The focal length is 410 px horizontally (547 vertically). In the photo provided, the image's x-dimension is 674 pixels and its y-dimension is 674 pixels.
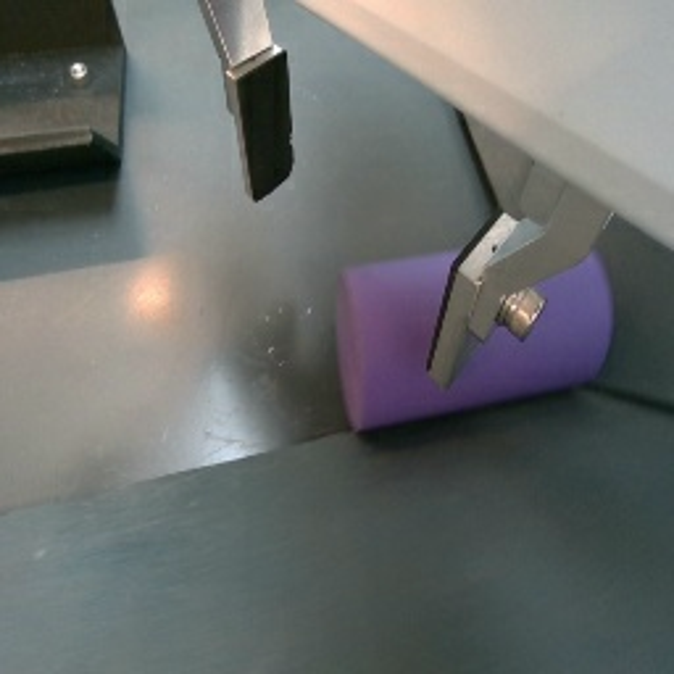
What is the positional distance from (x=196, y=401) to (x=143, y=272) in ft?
0.203

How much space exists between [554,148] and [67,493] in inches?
7.39

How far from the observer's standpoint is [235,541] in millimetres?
126

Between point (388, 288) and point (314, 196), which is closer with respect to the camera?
point (388, 288)

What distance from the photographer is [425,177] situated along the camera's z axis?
0.786 feet

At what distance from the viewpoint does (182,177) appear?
0.755 ft

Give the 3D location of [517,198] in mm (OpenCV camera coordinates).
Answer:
(100, -55, 217)

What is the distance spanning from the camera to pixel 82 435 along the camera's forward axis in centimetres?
17.4

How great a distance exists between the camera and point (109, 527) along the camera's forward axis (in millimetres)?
138

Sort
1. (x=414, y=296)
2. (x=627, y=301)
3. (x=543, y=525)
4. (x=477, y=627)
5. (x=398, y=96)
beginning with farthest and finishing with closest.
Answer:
(x=398, y=96)
(x=627, y=301)
(x=414, y=296)
(x=543, y=525)
(x=477, y=627)

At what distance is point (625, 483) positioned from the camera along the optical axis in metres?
0.130

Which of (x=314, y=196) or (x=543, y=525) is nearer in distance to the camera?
(x=543, y=525)

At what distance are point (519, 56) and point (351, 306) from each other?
0.296 ft

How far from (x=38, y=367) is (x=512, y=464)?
0.660ft

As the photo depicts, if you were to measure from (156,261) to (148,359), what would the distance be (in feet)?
0.137

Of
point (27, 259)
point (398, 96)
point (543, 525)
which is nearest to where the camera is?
point (543, 525)

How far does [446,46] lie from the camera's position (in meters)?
0.073

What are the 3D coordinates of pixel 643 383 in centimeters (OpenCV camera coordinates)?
(12.8, 1.4, 16.5)

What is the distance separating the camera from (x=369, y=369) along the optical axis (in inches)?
5.68

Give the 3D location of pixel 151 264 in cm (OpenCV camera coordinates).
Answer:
(-9.0, -2.8, 20.8)

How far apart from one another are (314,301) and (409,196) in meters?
0.076

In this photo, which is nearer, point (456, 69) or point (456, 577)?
point (456, 69)

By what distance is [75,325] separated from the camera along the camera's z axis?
0.193 metres
